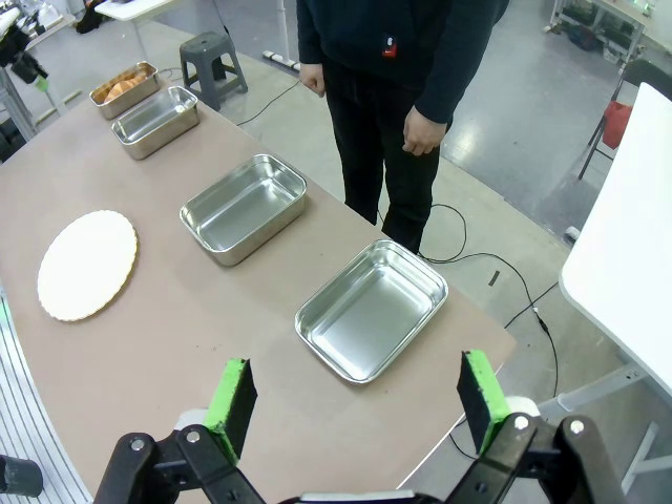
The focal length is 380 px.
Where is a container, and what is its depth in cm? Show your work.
Position in the image: (246, 209)
Edge pixels: (200, 242), (294, 170)
Size in the image = √((294 - 200)² + (242 - 170)²) = 118 px
True size ≈ 19.1 cm
Distance = focal length × true size / size in the image = 380 × 19.1 / 118 = 61.5 cm
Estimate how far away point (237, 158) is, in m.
0.692
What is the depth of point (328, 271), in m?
0.557
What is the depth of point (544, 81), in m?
2.391
